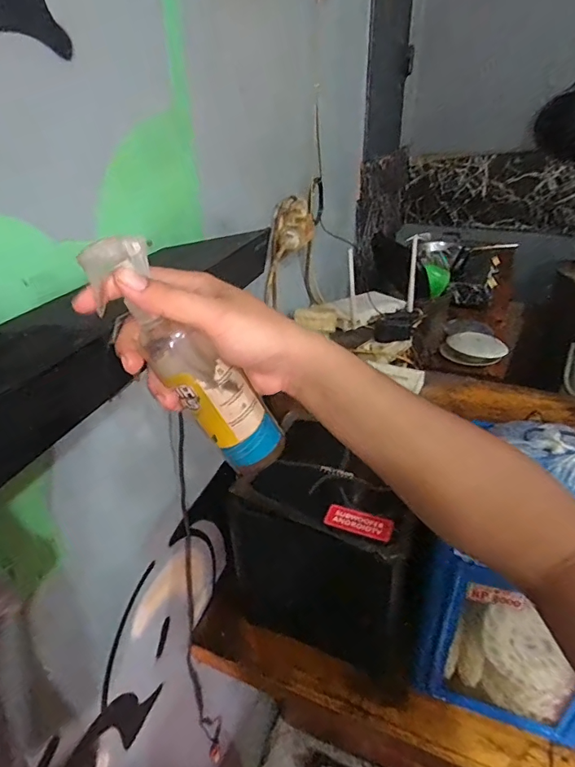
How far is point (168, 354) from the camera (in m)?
0.302
